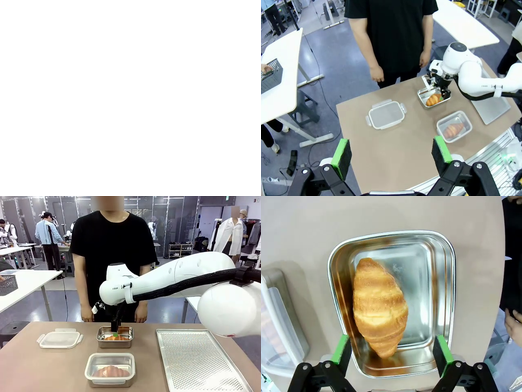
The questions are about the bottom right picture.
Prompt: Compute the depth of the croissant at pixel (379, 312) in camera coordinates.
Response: 16.1 cm

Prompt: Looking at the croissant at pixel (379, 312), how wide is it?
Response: 6.7 cm

